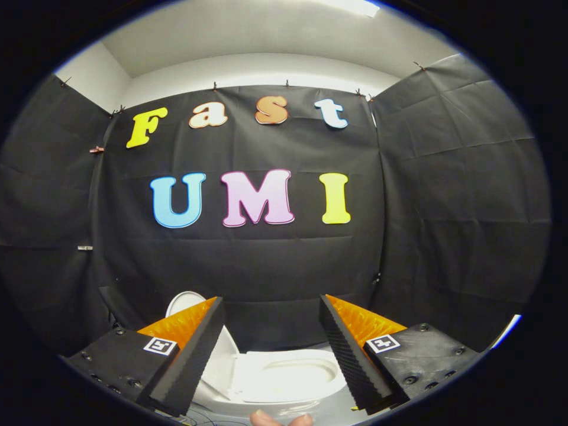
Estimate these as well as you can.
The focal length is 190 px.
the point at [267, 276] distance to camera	94.2 cm.
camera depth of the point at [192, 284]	88.8 cm.
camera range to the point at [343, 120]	98.2 cm.
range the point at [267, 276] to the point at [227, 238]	31.0 cm.
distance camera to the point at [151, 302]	84.3 cm.
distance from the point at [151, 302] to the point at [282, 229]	98.9 cm.
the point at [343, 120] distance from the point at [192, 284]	139.0 cm.
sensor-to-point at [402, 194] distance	90.6 cm.
